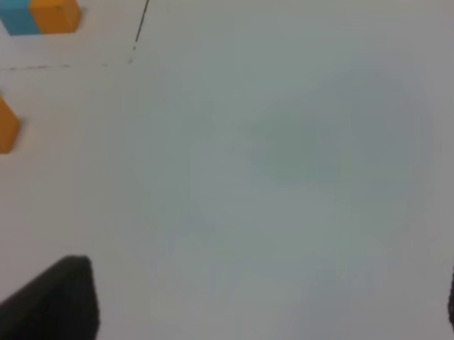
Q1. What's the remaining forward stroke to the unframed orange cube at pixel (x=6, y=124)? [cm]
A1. 33.3cm in the pointing direction.

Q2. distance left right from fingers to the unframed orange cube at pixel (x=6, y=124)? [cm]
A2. Probably 22.2cm to the left.

